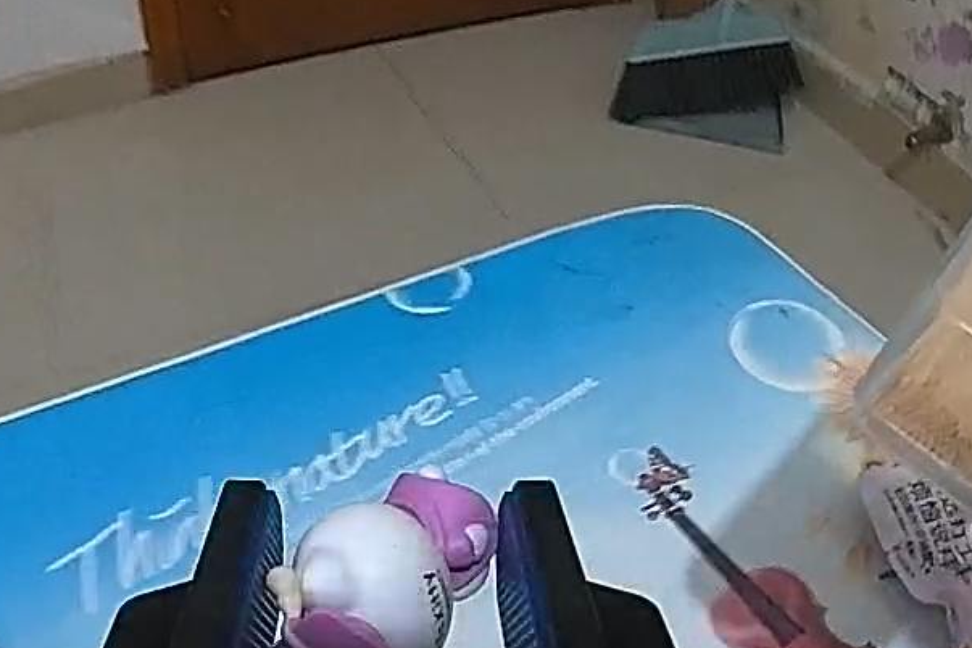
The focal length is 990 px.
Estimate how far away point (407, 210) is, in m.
1.36
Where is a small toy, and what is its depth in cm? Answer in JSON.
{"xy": [369, 592], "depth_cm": 10.2}
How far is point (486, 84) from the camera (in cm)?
160.5
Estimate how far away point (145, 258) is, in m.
1.30
